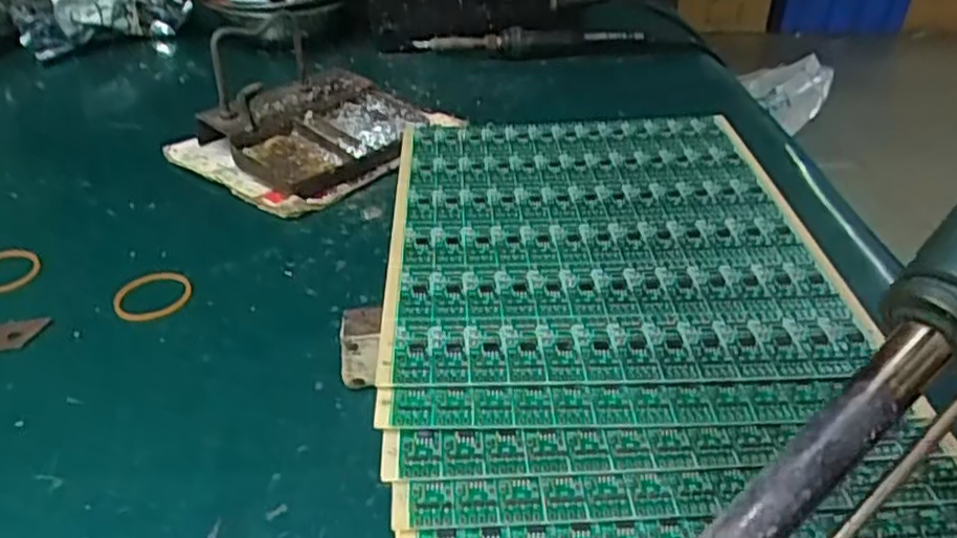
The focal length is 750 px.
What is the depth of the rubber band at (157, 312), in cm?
34.4
